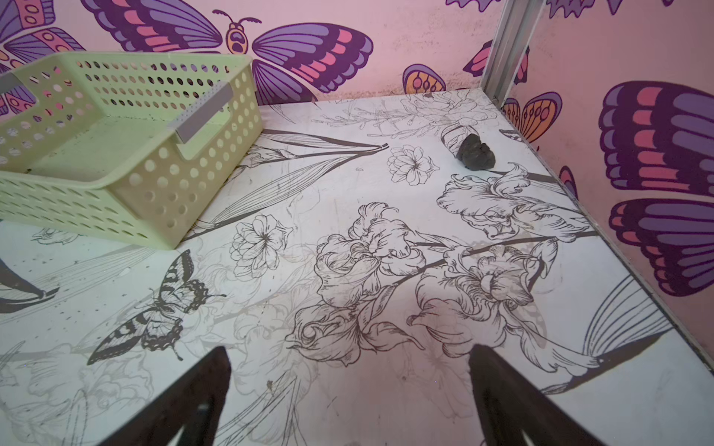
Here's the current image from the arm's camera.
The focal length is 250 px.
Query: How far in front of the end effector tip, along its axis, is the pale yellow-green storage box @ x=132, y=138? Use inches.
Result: About 11 inches.
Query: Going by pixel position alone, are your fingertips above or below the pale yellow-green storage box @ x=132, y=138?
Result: Below.
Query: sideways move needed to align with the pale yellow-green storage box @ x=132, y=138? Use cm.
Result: 30 centimeters left.
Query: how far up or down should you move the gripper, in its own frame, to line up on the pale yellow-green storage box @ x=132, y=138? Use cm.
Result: 3 centimeters up.
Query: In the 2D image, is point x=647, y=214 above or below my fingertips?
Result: Above.
